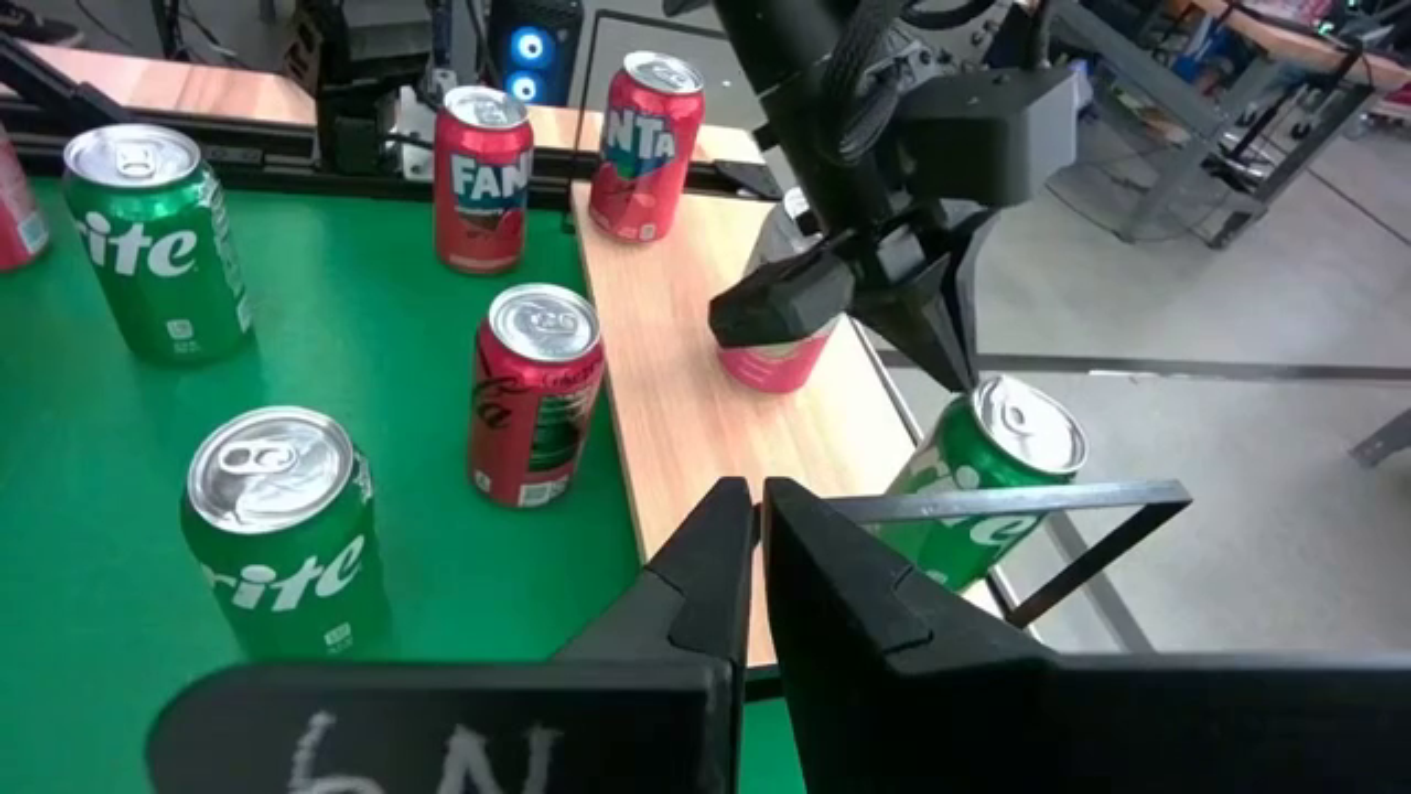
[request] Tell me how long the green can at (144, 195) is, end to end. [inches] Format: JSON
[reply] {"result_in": 5.1}
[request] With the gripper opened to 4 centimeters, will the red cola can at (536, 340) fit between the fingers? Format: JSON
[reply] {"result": false}
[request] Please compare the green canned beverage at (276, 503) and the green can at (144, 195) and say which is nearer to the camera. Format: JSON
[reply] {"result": "green canned beverage"}
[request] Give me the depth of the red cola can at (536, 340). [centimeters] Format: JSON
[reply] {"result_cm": 34.0}
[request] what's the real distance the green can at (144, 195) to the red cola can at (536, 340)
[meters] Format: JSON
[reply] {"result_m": 0.203}
